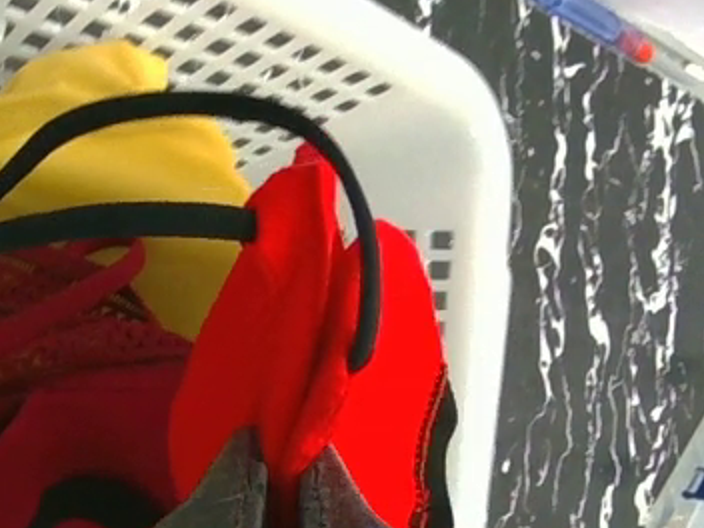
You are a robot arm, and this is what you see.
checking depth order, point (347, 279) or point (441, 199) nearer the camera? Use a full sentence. Point (347, 279) and point (441, 199) differ in depth, and the closer of them is point (347, 279).
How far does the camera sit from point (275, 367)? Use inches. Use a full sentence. The camera is separated from point (275, 367) by 5.1 inches.
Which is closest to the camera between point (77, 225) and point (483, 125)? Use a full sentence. In the comparison between point (77, 225) and point (483, 125), the closer to the camera is point (77, 225).
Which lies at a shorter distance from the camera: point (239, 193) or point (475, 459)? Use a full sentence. Of point (239, 193) and point (475, 459), the shallower in depth is point (239, 193).
